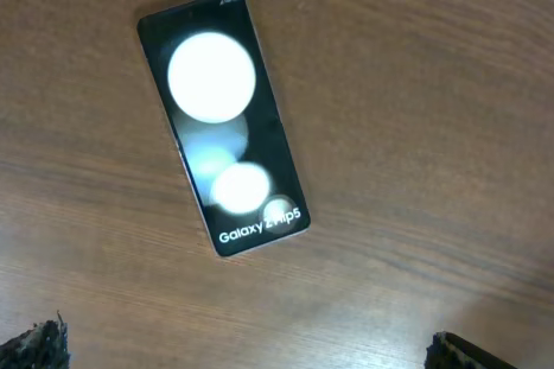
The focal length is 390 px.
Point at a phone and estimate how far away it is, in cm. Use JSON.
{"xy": [197, 36], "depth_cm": 24.3}
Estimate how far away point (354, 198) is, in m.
0.282
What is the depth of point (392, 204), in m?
0.286
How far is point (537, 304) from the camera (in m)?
0.316
